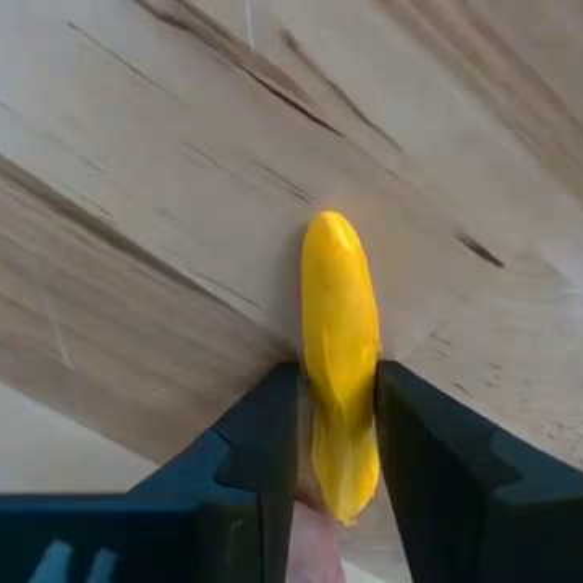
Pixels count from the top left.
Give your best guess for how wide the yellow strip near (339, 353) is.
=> 1.4 cm
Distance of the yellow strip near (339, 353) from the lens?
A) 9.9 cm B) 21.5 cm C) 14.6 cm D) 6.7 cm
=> A
